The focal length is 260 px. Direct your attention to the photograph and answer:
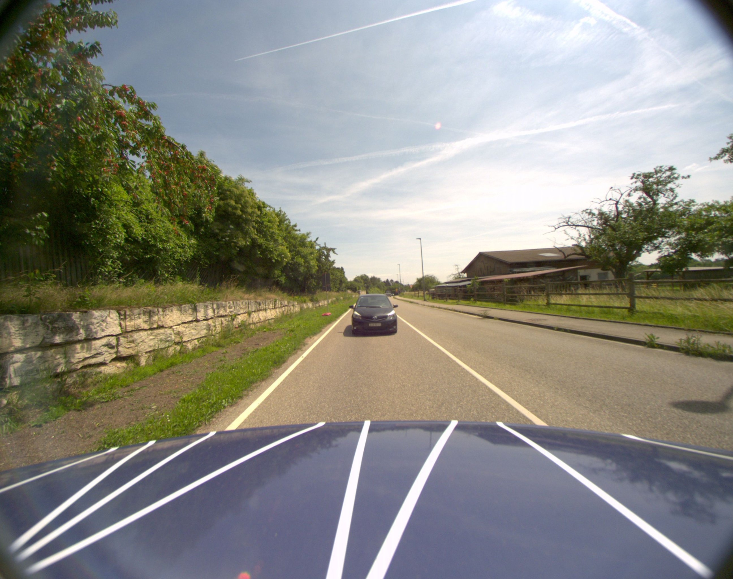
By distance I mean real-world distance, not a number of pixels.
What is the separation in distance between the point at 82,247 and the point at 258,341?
5.32 m

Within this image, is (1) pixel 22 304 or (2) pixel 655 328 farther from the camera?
(2) pixel 655 328

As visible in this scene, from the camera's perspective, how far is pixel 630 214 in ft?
65.3

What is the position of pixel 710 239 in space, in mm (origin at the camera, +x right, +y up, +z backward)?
(16295, 2540, -12252)

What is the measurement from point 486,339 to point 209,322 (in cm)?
890

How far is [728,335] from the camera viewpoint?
19.9ft

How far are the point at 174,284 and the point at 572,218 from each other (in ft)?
91.2

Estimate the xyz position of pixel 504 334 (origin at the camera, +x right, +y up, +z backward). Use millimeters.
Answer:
(4786, -1464, -9037)

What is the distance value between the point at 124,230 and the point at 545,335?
13105 mm

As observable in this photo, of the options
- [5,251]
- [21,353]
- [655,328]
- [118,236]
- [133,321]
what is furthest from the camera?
[655,328]

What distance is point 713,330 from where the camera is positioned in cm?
639

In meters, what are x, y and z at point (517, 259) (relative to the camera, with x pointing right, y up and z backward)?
(18.70, 4.15, -32.31)

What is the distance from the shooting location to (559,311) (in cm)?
1193

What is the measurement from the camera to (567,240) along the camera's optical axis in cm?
2113

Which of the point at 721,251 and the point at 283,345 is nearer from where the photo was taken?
the point at 283,345

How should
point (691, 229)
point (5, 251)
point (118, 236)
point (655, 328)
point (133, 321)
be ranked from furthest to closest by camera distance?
point (691, 229) → point (655, 328) → point (118, 236) → point (133, 321) → point (5, 251)

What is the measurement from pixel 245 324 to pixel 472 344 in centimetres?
811

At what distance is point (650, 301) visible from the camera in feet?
27.2

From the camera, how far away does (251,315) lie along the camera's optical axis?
37.2ft

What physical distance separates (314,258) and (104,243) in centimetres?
1723

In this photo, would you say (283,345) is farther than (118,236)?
Yes

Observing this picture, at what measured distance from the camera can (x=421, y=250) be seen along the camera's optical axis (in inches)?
1310

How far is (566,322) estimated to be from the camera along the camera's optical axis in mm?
10091
